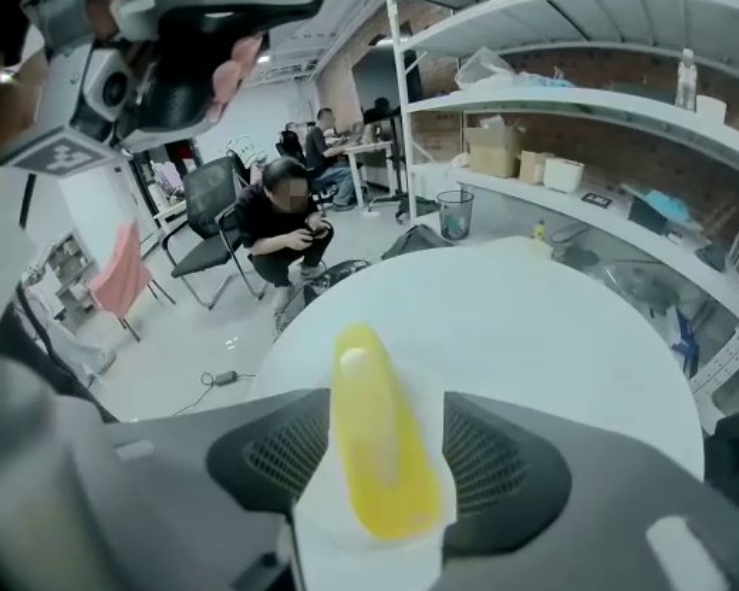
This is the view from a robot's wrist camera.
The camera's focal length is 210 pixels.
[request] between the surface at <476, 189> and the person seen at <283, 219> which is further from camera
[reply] The surface at <476, 189>
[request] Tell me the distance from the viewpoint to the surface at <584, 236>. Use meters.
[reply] 0.886 m
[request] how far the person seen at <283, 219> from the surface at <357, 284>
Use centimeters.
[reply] 91.2 cm
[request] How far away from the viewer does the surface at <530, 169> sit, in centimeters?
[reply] 71.2 cm
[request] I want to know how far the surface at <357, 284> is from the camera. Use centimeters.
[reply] 29.5 cm
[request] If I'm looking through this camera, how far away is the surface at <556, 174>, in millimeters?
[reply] 613 mm
